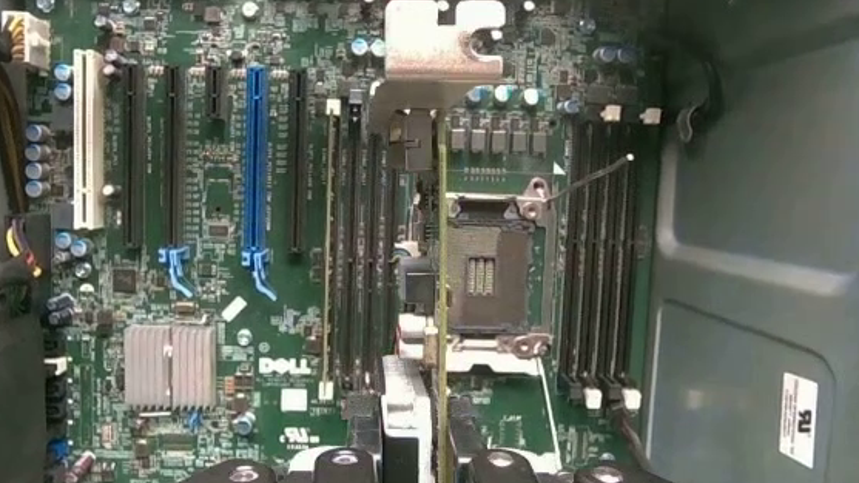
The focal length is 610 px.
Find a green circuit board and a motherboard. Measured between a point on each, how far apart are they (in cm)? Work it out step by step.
Green circuit board: at (272, 364), depth: about 31.2 cm
Motherboard: at (247, 252), depth: about 29.7 cm
Difference in the image plane: about 5.9 cm
Depth difference = 31.2 - 29.7 = 1.5 cm
Straight-line distance = sqrt(difference in the image plane^2 + depth difference^2) = sqrt(5.9^2 + 1.5^2) = 6.1 cm
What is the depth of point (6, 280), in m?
0.246
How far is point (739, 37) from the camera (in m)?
0.255
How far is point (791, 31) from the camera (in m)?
0.224
